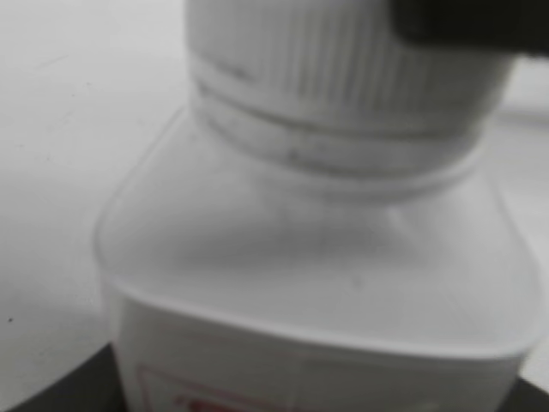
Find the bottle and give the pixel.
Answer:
(317, 284)

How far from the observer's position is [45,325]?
180mm

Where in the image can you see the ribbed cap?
(343, 69)
